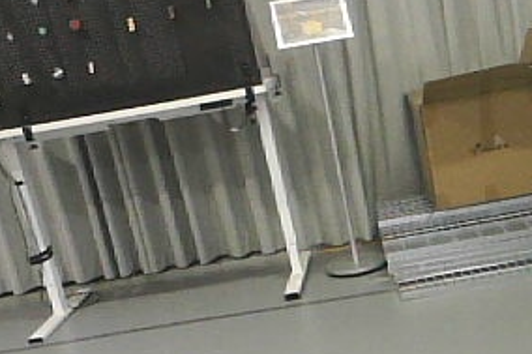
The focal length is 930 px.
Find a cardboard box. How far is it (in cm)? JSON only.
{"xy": [482, 118], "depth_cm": 369.1}
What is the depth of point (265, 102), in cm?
373.8
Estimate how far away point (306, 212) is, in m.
4.337
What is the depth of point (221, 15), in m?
3.427
